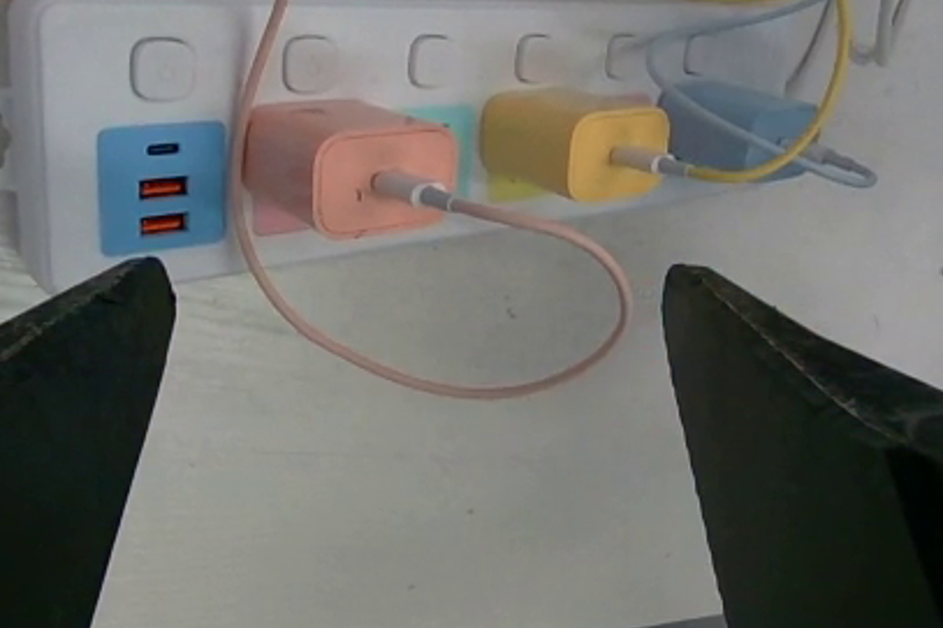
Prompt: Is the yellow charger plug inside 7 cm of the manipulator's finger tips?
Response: nope

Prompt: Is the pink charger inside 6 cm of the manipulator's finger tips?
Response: nope

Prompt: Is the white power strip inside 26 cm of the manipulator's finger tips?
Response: yep

